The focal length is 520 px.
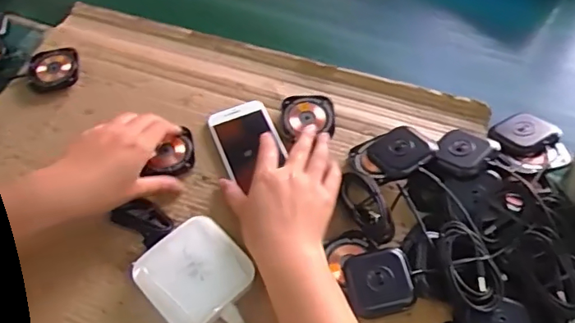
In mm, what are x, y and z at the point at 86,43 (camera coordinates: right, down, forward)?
(-255, -151, 654)

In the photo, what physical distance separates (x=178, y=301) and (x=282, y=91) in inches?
10.73

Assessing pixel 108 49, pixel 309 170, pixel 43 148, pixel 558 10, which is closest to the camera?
pixel 309 170

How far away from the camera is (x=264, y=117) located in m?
0.59

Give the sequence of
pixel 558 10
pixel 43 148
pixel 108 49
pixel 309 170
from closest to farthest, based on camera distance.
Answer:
pixel 309 170 < pixel 43 148 < pixel 108 49 < pixel 558 10

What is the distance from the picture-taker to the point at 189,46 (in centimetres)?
65.4

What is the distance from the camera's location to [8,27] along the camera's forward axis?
67.4 cm

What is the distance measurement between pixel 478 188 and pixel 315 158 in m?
0.16

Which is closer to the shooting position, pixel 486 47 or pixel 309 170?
pixel 309 170

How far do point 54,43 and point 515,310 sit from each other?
605 millimetres

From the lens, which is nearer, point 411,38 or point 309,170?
point 309,170

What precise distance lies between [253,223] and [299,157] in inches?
3.28

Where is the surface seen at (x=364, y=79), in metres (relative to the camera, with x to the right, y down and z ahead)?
(0.091, -0.097, 0.607)

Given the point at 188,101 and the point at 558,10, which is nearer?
the point at 188,101

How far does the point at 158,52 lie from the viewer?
65.1 cm

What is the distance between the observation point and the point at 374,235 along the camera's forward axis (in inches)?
19.26

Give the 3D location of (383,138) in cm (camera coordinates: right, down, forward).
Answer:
(10.2, -2.5, 54.8)

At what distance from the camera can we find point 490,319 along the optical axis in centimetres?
43.4

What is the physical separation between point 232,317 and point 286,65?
0.31m

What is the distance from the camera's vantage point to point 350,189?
20.83 inches

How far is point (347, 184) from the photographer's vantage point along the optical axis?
1.738ft

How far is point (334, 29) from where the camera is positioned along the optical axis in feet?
2.31

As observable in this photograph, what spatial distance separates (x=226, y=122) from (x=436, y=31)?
316mm
